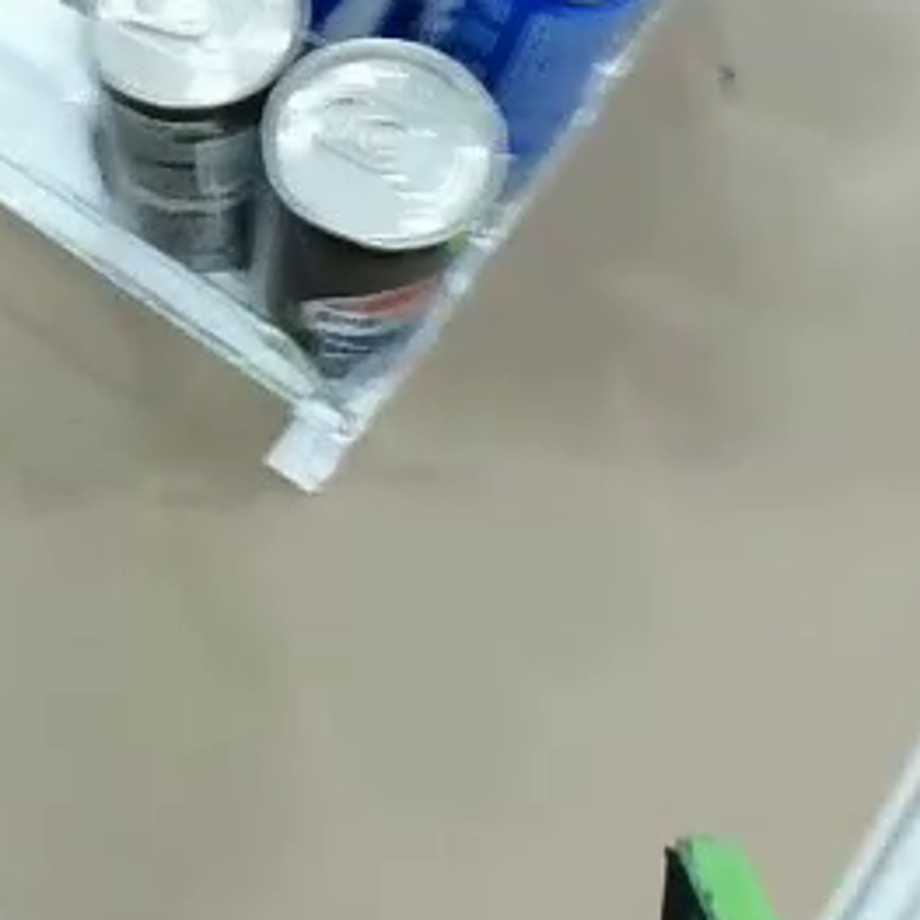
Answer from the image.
narrower than 0.9 inches, the dark can @ (383,138)? Answer: nope
For this image, determine the depth of the dark can @ (383,138). Measure in inches. Tell me briefly. Answer: 10.7 inches, roughly.
